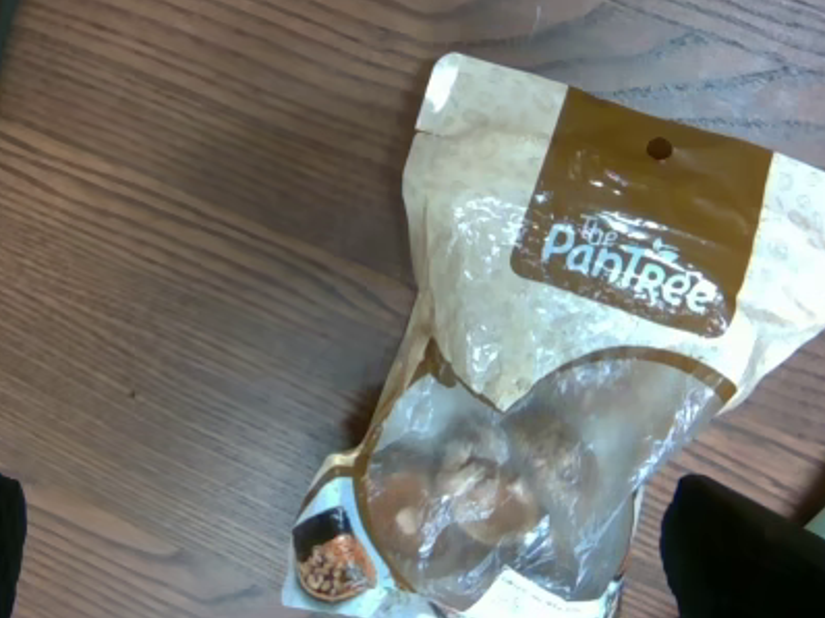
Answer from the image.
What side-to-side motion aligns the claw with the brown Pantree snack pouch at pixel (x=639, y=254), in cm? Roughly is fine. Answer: right: 10 cm
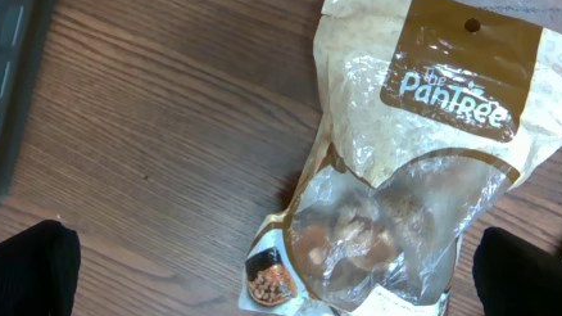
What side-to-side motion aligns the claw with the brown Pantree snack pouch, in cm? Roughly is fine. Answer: right: 10 cm
